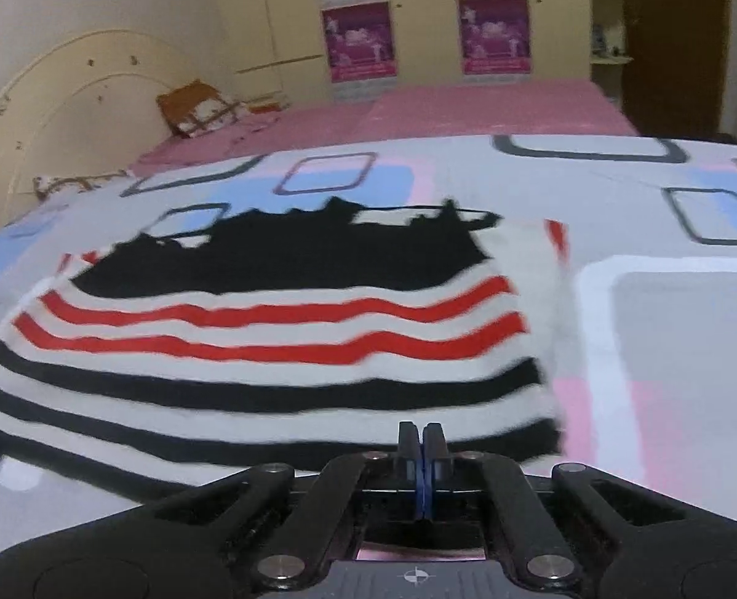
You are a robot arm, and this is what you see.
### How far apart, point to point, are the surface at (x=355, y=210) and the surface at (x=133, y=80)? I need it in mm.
1782mm

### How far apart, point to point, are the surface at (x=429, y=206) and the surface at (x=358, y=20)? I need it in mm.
2367mm

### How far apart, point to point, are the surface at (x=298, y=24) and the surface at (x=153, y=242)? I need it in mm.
2397mm

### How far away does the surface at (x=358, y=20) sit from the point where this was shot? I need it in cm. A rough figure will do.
224cm

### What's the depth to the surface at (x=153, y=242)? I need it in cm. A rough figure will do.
44cm

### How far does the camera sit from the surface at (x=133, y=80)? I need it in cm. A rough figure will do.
161cm

